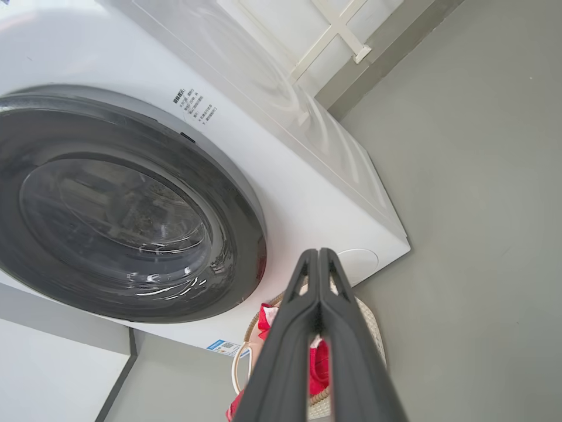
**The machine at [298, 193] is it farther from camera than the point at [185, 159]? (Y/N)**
Y.

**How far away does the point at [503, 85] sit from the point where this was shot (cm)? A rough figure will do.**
63 cm.

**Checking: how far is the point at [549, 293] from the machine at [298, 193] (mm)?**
401 mm.

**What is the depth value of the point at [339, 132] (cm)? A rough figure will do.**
78 cm.

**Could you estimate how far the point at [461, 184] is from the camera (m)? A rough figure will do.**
0.59 m.

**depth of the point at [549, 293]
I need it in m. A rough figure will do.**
0.36 m.

